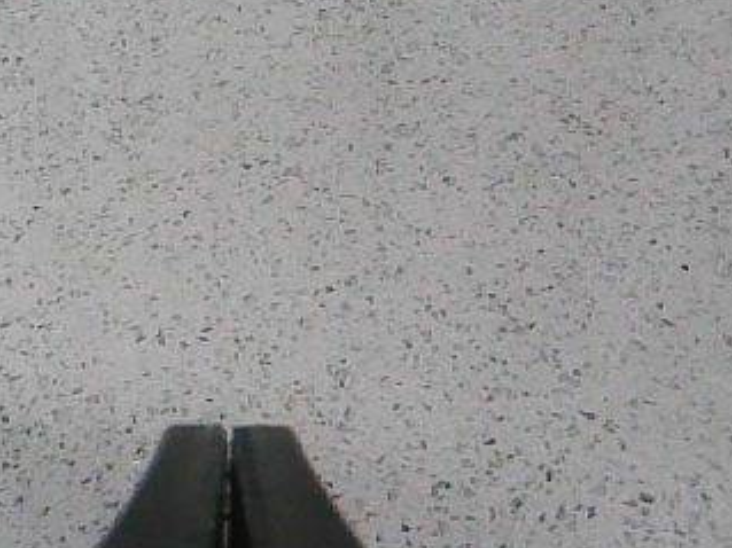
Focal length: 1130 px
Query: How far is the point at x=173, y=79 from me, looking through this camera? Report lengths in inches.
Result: 14.0 inches.
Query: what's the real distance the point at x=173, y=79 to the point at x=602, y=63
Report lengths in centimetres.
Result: 13.8 centimetres.
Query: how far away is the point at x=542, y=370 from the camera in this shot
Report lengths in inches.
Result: 11.5 inches.
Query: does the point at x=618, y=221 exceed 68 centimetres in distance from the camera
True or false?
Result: False.
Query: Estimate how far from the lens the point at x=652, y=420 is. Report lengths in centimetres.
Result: 28.5 centimetres.
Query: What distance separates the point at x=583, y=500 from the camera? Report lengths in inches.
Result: 10.6 inches.
